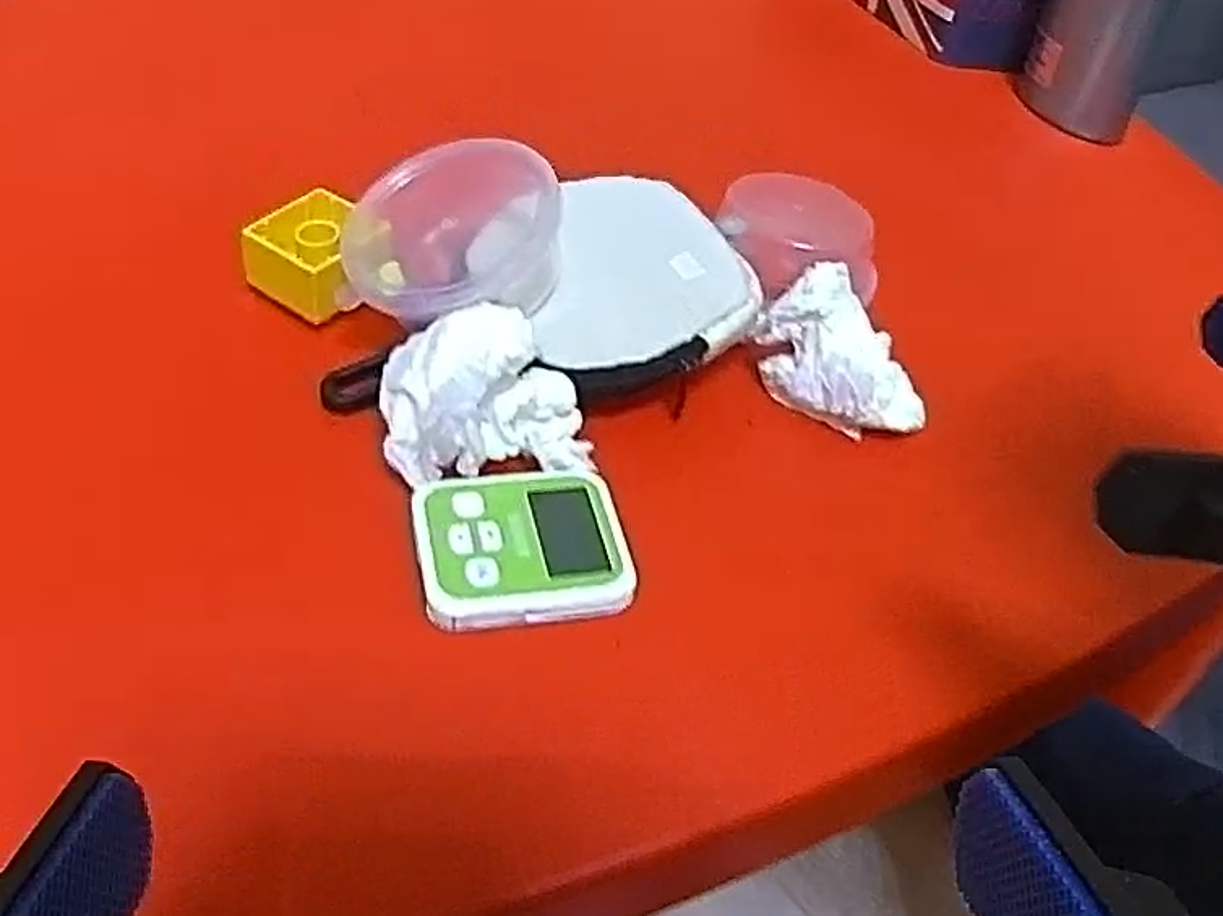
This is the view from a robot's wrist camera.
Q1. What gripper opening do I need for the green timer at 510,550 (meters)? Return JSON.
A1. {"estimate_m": 0.048}

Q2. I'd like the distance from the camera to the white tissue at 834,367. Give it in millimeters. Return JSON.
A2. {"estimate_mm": 263}

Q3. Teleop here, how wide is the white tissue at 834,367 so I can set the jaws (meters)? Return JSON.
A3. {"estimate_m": 0.035}

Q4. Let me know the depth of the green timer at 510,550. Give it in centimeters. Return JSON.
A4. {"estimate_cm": 22.4}

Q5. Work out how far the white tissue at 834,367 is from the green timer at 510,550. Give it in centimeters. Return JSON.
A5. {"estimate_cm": 10.6}

